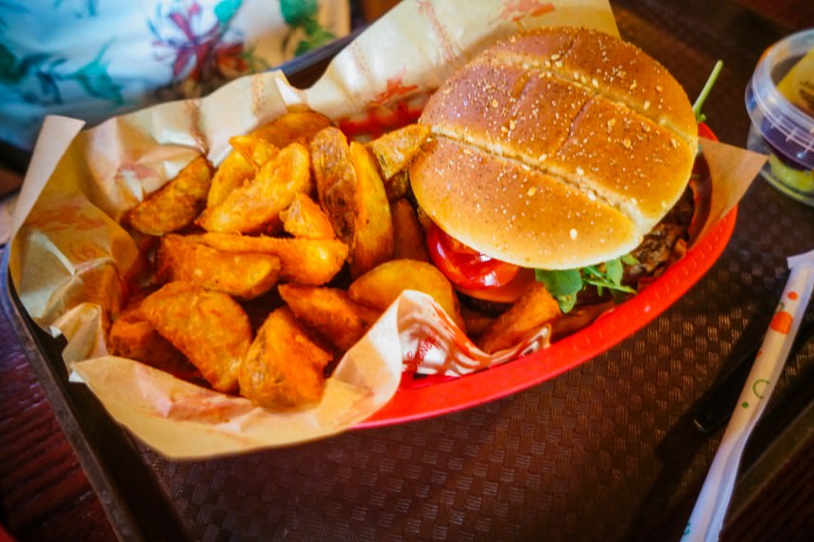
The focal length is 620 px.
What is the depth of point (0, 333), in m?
0.270
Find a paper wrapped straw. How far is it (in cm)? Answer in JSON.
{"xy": [754, 399], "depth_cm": 24.0}
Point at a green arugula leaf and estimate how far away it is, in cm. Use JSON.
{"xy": [583, 278], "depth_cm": 25.9}
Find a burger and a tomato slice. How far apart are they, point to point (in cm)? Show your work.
Burger: at (557, 167), depth ≈ 23.6 cm
Tomato slice: at (466, 262), depth ≈ 26.2 cm
Difference across the image ≈ 4.9 cm
Depth difference = 26.2 - 23.6 = 2.6 cm
Total distance = √(difference across the image² + depth difference²) = √(4.9² + 2.6²) = 5.5 cm
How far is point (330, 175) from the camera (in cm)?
25.2
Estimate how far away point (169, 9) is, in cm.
31.5
